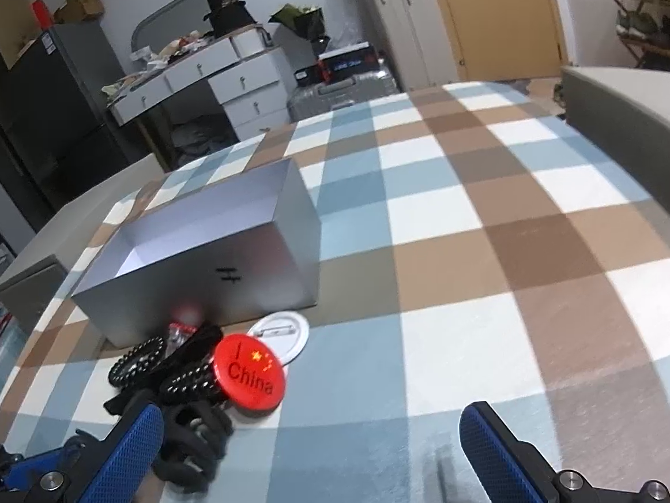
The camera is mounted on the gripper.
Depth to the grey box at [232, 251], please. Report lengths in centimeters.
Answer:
19.1cm
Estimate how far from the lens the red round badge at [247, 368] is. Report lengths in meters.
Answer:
0.170m
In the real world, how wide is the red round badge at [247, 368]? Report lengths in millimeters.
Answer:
42mm
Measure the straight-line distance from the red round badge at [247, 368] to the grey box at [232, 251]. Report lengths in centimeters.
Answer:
6.5cm
